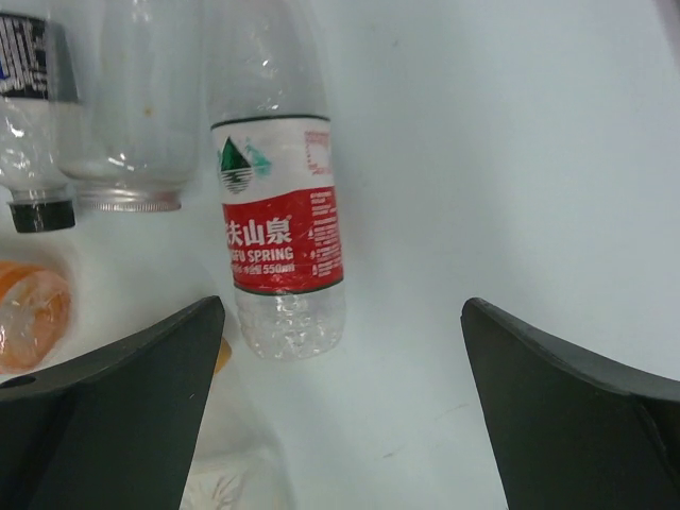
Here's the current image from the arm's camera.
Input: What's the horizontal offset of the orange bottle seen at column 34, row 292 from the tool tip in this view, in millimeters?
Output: 175 mm to the left.
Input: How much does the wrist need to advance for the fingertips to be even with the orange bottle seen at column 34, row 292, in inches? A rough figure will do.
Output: 2 in.
